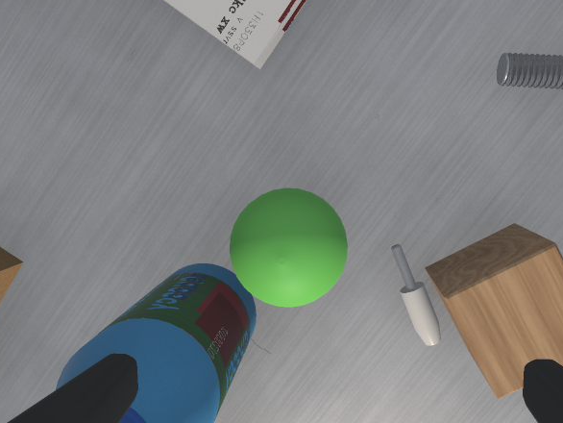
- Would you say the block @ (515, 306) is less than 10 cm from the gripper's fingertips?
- Yes.
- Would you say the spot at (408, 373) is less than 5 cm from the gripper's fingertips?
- No.
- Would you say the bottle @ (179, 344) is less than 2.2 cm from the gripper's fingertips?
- No.
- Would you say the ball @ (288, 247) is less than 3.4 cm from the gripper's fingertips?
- No.
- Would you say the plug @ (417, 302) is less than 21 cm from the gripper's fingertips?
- Yes.
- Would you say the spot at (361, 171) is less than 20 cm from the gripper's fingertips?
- Yes.
